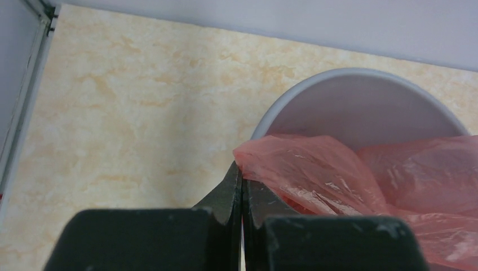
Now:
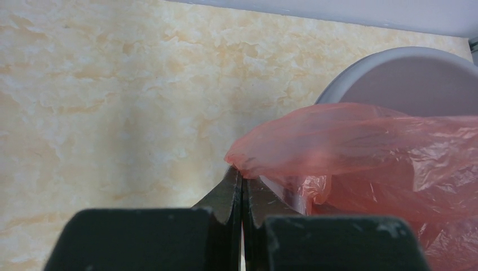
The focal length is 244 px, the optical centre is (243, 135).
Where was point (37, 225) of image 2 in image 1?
[114, 182]
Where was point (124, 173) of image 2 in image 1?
[178, 155]
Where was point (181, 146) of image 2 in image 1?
[223, 141]
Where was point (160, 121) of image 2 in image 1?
[209, 120]
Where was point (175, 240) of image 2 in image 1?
on the gripper
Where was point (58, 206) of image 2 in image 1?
[129, 171]
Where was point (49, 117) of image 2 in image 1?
[133, 106]
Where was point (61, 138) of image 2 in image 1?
[138, 123]
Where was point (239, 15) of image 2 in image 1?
[282, 44]
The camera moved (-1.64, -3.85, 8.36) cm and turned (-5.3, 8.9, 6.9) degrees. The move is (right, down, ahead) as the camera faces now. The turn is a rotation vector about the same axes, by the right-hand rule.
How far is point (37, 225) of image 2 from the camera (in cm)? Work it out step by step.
In image 1: (114, 182)
Lens distortion: small
Without the rotation = (114, 182) rotated by (5.3, -8.9, -6.9) degrees = (70, 181)
Parallax in y = 181 - 225 = -44 px
Pixels from centre = 181 - 135 = 46 px
Depth = (focal length * move down - pixels from centre * move ahead) / parallax = (244 * (-3.85) - 46 * 8.36) / (-44) = (-939.4 - 384.56) / (-44) = -1323.96 / (-44) = 30.1 cm
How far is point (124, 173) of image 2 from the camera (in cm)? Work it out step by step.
In image 1: (178, 155)
Lens distortion: small
Without the rotation = (178, 155) rotated by (5.3, -8.9, -6.9) degrees = (138, 143)
Parallax in y = 143 - 173 = -30 px
Pixels from centre = 143 - 135 = 8 px
Depth = (focal length * move down - pixels from centre * move ahead) / parallax = (244 * (-3.85) - 8 * 8.36) / (-30) = (-939.4 - 66.88) / (-30) = -1006.28 / (-30) = 33.5 cm
